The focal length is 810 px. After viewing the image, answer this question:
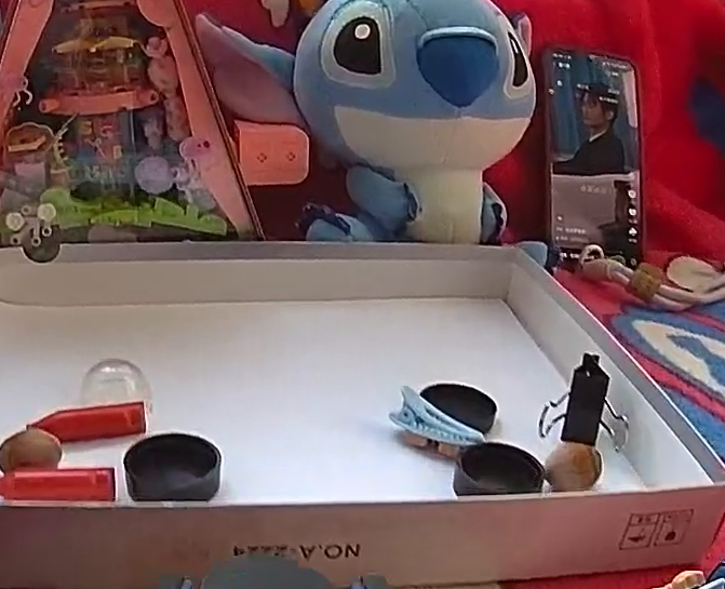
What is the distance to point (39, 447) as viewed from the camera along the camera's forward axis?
255mm

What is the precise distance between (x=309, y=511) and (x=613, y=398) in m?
0.169

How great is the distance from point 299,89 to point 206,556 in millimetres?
295

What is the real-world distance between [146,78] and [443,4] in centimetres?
16.2

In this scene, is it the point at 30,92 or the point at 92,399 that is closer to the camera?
the point at 92,399

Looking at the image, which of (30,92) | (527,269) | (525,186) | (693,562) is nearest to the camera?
(693,562)

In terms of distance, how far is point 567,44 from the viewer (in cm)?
56.0

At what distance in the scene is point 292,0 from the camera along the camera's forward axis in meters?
0.495

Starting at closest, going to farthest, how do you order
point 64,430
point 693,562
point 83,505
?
point 83,505 < point 693,562 < point 64,430

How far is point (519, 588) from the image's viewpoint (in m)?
0.241

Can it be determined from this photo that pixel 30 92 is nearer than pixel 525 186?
Yes

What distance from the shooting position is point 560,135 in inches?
21.74

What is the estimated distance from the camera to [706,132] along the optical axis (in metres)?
0.615

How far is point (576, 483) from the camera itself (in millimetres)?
283

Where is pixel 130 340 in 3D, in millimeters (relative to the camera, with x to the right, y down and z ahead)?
(-110, 21, 371)

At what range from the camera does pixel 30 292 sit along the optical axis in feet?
1.302

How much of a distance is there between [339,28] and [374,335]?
168 mm

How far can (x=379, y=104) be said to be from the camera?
1.387 ft

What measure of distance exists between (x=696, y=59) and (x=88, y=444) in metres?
0.550

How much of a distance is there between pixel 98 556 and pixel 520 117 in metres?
0.352

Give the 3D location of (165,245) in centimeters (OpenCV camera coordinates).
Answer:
(-10.1, -2.6, 40.8)

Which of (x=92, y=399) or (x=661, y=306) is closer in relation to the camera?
(x=92, y=399)

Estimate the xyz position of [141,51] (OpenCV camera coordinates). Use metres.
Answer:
(-0.111, -0.128, 0.393)
